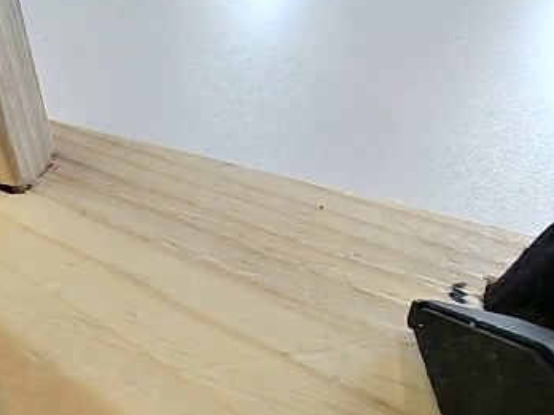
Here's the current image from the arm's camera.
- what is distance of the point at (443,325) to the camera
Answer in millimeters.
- The distance between the lens and the point at (443,325) is 92 mm.
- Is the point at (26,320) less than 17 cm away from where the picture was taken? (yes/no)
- Yes.
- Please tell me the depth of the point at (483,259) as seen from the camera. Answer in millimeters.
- The distance between the lens and the point at (483,259) is 123 mm.
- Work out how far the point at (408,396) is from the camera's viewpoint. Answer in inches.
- The distance from the camera to the point at (408,396) is 3.8 in.
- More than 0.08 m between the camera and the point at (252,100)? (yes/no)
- Yes.
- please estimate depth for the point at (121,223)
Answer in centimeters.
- The point at (121,223) is at a depth of 11.9 cm.
